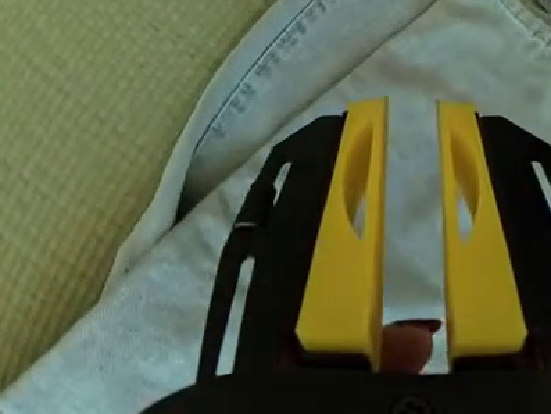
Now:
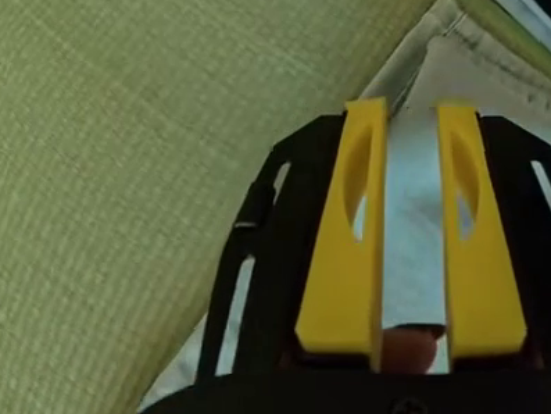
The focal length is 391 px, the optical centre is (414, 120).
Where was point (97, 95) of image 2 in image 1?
out of view
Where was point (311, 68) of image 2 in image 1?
out of view
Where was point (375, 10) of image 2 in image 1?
out of view
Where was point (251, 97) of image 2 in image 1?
out of view
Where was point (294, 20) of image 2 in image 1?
out of view
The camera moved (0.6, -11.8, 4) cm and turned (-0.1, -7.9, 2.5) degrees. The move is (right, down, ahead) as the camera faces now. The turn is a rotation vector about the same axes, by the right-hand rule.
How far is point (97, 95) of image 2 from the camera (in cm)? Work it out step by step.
Match in image 1: out of view, so can't triangulate
Estimated depth ≈ 18.5 cm
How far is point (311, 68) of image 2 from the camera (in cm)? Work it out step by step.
Match in image 1: out of view, so can't triangulate
Estimated depth ≈ 24.3 cm
